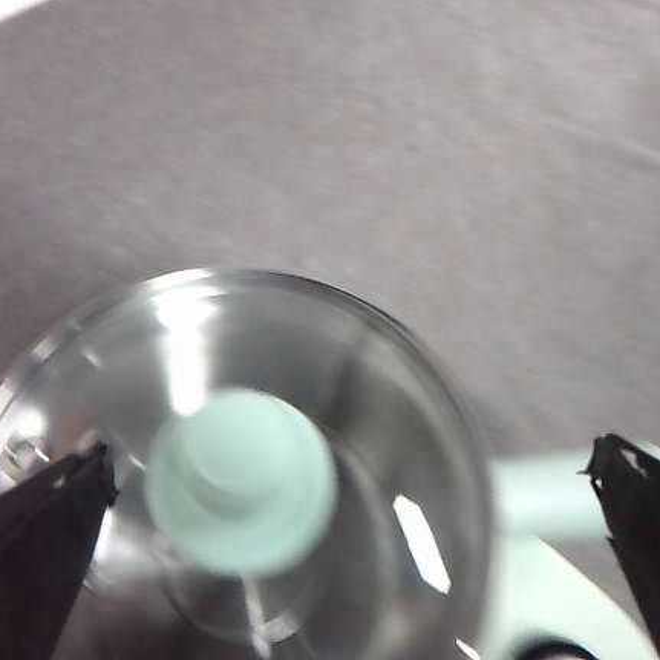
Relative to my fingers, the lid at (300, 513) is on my left.
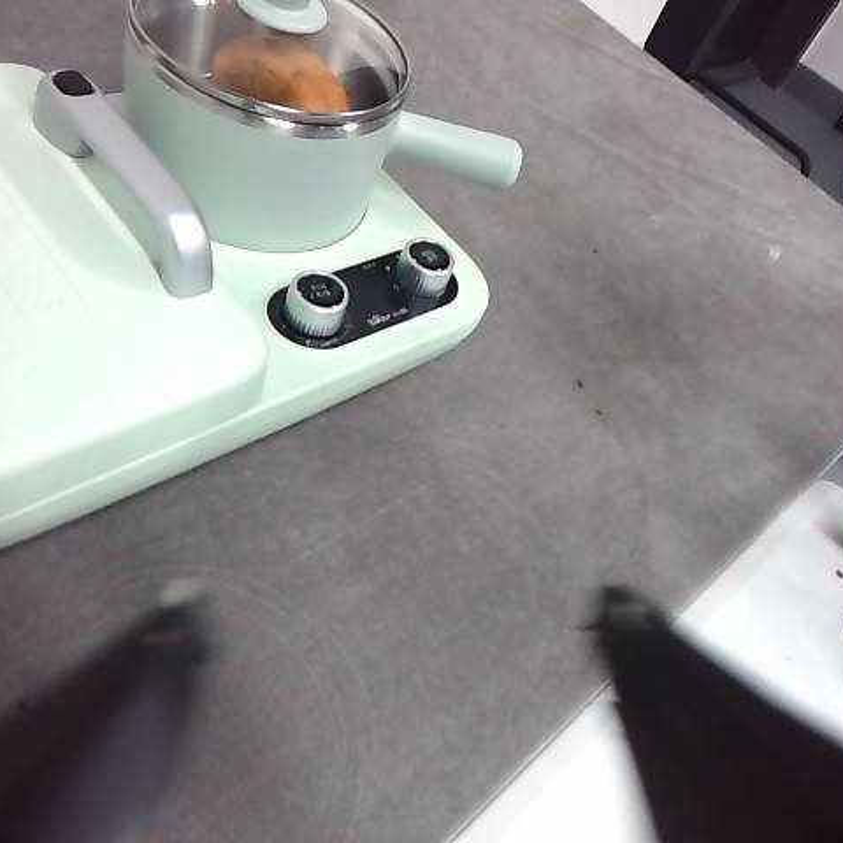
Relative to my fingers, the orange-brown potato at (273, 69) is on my left.
